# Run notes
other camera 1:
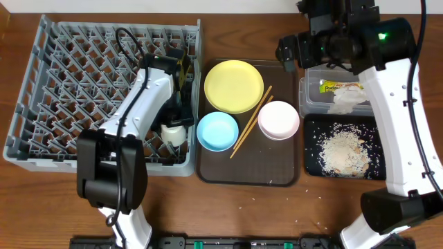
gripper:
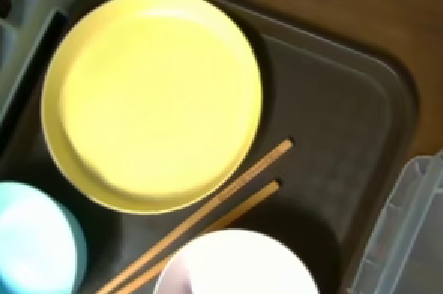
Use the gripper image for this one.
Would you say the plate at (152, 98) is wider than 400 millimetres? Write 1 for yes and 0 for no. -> 0
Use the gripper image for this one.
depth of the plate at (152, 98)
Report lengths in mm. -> 418 millimetres.
